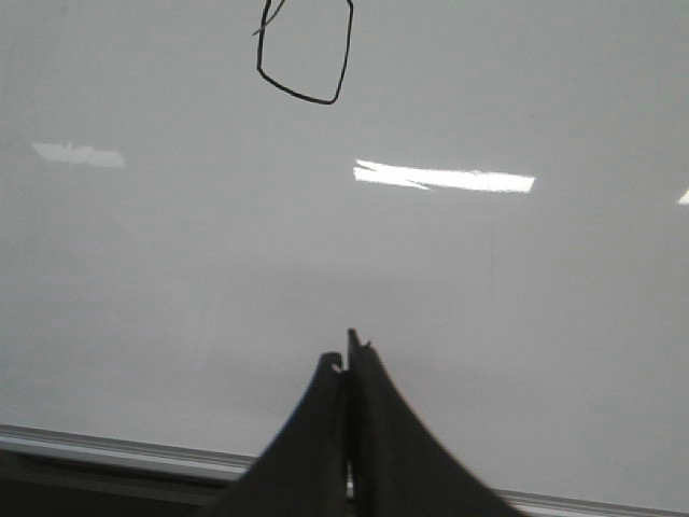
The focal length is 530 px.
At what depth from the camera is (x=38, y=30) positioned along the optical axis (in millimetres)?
371

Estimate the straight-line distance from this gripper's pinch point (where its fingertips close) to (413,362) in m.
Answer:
0.243

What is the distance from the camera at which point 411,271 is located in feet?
1.144

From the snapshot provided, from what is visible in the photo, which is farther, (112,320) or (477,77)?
(112,320)

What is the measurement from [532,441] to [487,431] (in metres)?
0.029

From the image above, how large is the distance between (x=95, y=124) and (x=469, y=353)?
298 millimetres

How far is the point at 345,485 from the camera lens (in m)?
0.073

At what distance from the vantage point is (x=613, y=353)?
338 mm

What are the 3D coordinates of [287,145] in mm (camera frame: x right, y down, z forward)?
(-35, -67, 354)

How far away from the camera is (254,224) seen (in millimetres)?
359

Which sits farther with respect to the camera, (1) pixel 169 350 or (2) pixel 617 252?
(1) pixel 169 350

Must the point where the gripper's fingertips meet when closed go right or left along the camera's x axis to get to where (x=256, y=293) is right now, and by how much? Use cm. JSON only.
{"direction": "left", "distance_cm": 6.0}

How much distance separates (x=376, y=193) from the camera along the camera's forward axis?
1.144 feet

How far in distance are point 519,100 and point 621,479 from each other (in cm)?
25.0

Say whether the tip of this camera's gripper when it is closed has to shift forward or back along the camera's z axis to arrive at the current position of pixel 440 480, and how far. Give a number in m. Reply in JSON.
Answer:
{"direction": "back", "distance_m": 0.049}

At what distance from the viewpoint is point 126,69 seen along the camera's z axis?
1.197ft

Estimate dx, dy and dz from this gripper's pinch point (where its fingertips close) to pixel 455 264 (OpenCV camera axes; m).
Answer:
(0.072, -0.020, 0.229)

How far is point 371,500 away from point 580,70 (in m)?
0.333

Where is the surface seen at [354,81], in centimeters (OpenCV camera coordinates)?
(0.9, -10.8, 34.7)

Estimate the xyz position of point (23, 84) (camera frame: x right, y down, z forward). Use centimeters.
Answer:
(-22.2, -11.3, 37.4)

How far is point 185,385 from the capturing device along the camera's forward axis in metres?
0.370

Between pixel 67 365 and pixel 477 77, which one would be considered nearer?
pixel 477 77

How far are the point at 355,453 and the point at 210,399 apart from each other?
30.2cm

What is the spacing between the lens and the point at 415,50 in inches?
13.47
